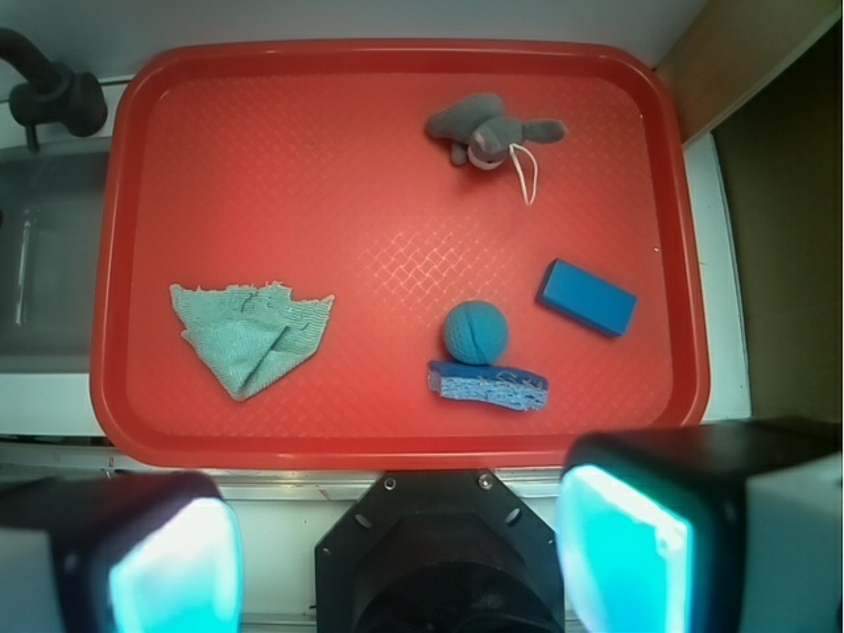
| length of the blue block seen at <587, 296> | 6.5 cm |
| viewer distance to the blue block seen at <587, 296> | 28.9 cm |
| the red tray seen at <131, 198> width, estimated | 41.8 cm |
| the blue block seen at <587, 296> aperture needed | 3.3 cm |
